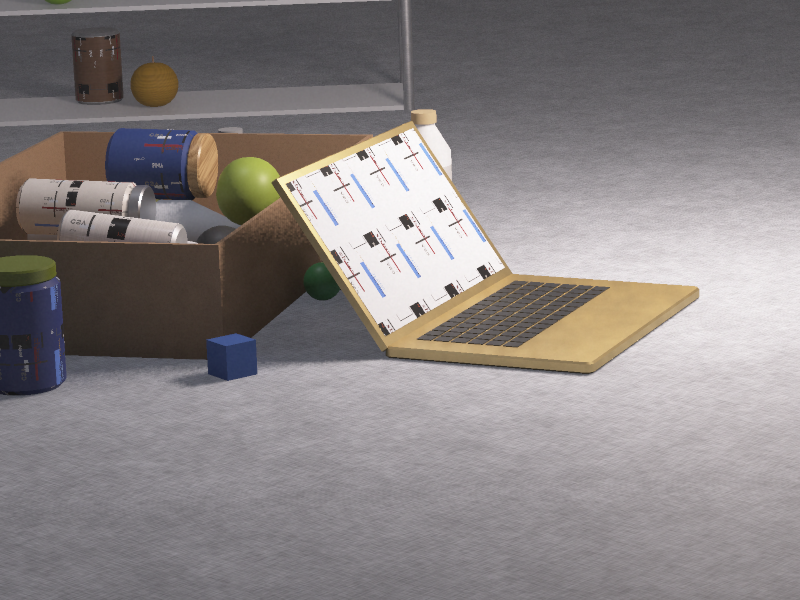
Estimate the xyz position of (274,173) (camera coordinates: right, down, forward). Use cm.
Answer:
(-14.3, -14.4, 327.2)

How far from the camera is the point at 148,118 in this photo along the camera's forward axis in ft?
14.125

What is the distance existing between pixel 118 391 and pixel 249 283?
0.238m

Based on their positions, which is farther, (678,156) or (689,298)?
(678,156)

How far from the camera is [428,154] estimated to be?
319.7 centimetres

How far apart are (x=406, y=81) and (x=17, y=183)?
1009 millimetres

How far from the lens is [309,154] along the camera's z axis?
348.3 centimetres

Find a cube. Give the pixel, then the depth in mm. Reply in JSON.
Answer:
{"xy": [231, 357], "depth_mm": 2848}

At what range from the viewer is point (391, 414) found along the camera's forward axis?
2712 millimetres

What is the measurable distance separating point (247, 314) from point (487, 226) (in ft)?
1.889

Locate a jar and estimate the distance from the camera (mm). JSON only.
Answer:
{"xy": [93, 197], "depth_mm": 3261}

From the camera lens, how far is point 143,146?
10.872 feet

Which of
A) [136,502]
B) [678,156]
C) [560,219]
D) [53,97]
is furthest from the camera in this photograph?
[53,97]

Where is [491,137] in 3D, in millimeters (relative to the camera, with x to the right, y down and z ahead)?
(129, -229, 4068)

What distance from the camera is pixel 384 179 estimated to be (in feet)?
10.134

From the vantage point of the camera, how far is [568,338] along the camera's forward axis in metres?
2.915

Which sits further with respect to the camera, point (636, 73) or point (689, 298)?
point (636, 73)

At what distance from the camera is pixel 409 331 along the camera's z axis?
2.960 metres

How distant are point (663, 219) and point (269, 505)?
116.5 cm
